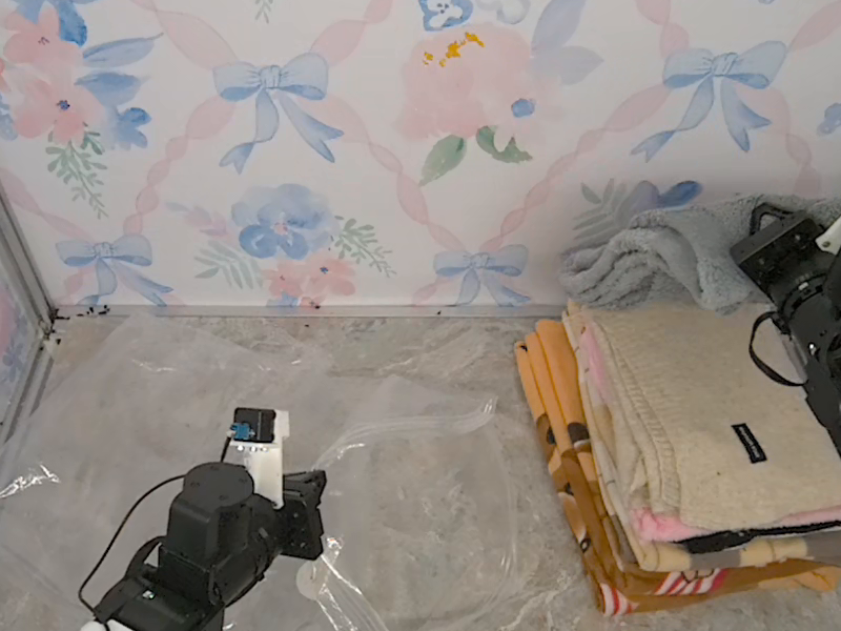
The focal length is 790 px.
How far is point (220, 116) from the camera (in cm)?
102.0
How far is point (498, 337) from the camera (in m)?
1.211
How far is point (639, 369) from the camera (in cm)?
92.7
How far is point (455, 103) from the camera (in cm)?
100.9
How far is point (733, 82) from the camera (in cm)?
98.3
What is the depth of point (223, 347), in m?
1.193
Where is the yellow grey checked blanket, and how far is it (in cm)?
(806, 552), 87.5 cm
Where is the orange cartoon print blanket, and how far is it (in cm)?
(576, 480), 100.4 cm
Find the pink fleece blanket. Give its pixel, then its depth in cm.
(620, 470), 87.6 cm
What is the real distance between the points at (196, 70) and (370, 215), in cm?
30.8
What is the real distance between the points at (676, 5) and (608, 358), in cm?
41.6
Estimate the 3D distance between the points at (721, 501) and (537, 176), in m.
0.513
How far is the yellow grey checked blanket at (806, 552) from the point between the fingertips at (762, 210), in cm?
39.3
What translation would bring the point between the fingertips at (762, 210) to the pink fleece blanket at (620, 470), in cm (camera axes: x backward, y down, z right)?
-13.6, 25.8, -9.1
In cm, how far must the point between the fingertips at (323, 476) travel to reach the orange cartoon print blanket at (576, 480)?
36.2
